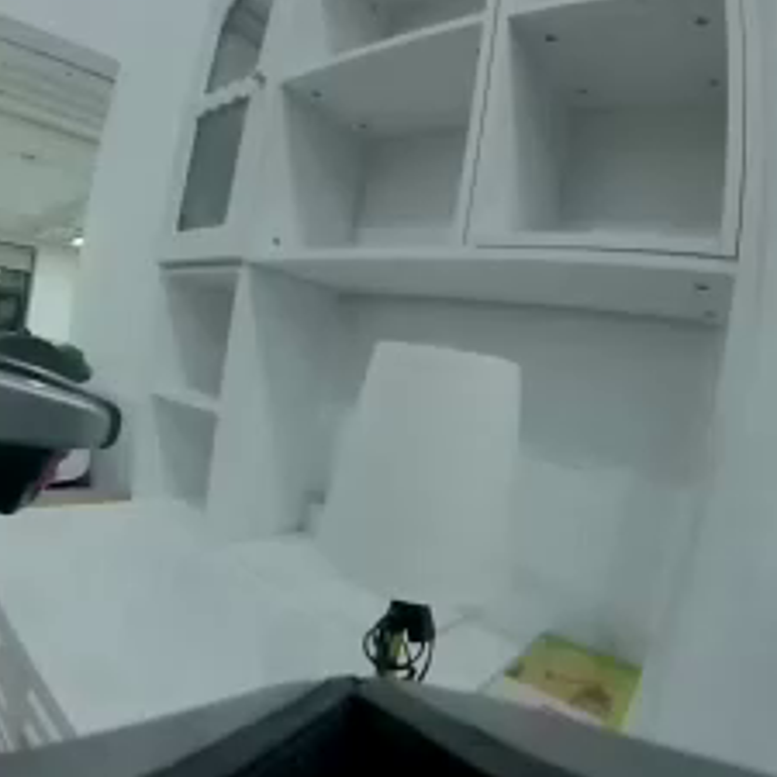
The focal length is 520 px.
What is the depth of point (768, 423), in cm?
44.3
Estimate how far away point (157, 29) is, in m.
1.718
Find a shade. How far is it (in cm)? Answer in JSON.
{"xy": [426, 461], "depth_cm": 34.8}
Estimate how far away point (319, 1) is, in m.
0.816
